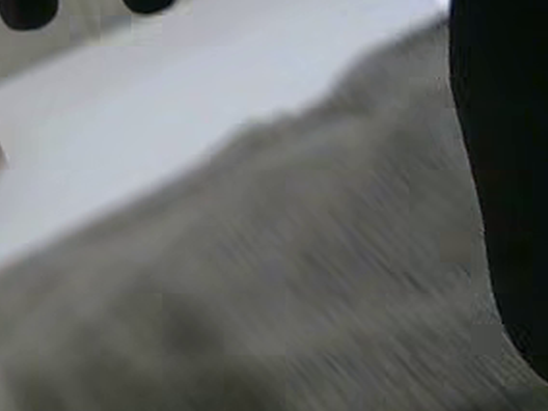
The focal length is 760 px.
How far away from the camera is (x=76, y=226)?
14.84 inches

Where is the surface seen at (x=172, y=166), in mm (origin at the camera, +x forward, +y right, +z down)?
(413, -56, -21)

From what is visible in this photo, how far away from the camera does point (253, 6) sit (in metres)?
0.653

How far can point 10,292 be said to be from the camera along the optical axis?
0.326 meters

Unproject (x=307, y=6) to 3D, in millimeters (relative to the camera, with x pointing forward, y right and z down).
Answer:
(603, 23, -151)

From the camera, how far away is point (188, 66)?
56.1 centimetres

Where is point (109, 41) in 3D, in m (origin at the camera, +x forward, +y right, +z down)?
(0.711, -0.156, -0.154)

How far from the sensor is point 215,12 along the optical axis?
68.2 cm

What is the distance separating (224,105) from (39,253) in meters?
0.164

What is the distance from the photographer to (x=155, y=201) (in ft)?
1.229

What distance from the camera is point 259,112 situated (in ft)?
1.460

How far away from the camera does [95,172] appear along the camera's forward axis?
17.17 inches

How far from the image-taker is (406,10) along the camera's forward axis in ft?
1.736
